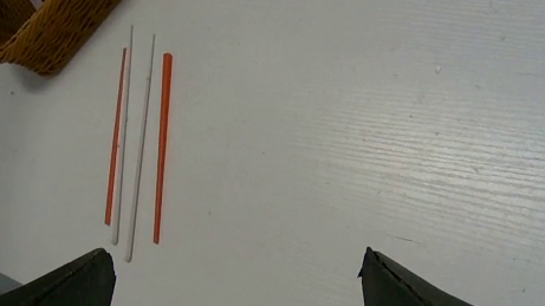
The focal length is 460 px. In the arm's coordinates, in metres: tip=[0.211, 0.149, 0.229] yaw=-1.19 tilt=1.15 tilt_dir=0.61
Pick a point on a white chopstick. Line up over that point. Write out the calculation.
White chopstick: at (140, 160)
Where the gripper would land: (381, 285)
Gap right in the image ≈ -0.229 m
Gap up in the image ≈ 0.126 m
Image right, in the arm's axes = (cos(yaw), sin(yaw)) = (cos(-1.19), sin(-1.19)) = (0.372, -0.928)
Image up, in the arm's axes = (-sin(yaw), cos(yaw)) = (0.928, 0.372)
Move = gap right × image right + gap up × image up = -0.229 × (0.372, -0.928) + 0.126 × (0.928, 0.372) = (0.032, 0.259) m
Goal = tip + move = (0.211, 0.149) + (0.032, 0.259) = (0.243, 0.408) m
Distance to move = √(0.032² + 0.259²) = 0.261 m
Already lined up (within 0.02 m)? 0.261 ≥ 0.02, so no
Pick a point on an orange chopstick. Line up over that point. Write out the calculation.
Orange chopstick: at (168, 58)
Where the gripper would land: (381, 285)
Gap right in the image ≈ -0.196 m
Gap up in the image ≈ 0.226 m
Image right, in the arm's axes = (cos(yaw), sin(yaw)) = (cos(-1.19), sin(-1.19)) = (0.372, -0.928)
Image up, in the arm's axes = (-sin(yaw), cos(yaw)) = (0.928, 0.372)
Move = gap right × image right + gap up × image up = -0.196 × (0.372, -0.928) + 0.226 × (0.928, 0.372) = (0.137, 0.266) m
Goal = tip + move = (0.211, 0.149) + (0.137, 0.266) = (0.348, 0.415) m
Distance to move = √(0.137² + 0.266²) = 0.299 m
Already lined up (within 0.02 m)? 0.299 ≥ 0.02, so no
